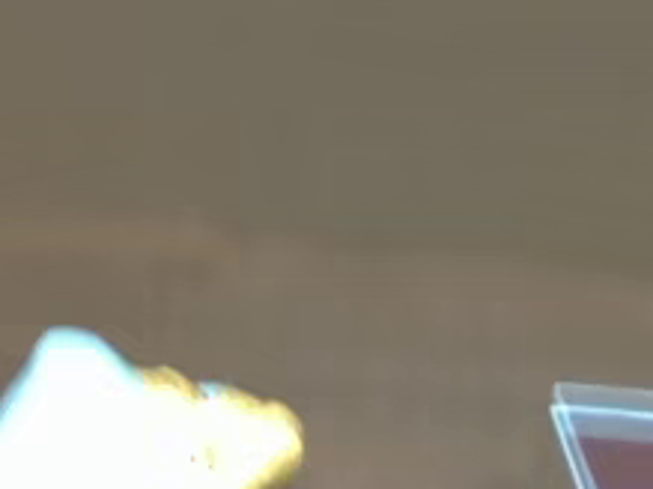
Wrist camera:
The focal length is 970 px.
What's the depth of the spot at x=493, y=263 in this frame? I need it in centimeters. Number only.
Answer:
63.2
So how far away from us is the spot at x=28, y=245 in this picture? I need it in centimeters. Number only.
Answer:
58.8
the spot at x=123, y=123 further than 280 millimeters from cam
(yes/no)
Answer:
yes
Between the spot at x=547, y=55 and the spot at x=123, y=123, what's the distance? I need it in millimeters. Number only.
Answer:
258
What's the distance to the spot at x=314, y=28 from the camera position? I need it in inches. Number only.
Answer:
22.4
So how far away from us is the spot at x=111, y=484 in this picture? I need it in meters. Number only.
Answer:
0.327
